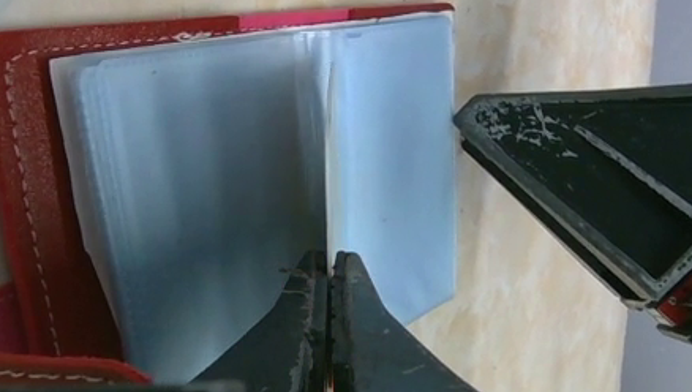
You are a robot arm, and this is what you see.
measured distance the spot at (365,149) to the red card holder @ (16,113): 4 in
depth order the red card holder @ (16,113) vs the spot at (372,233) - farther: the spot at (372,233)
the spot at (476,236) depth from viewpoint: 11 in
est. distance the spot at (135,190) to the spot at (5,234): 1 in
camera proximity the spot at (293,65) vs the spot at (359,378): the spot at (359,378)
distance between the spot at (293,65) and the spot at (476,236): 6 in
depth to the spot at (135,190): 5 in
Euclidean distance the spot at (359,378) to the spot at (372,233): 5 in
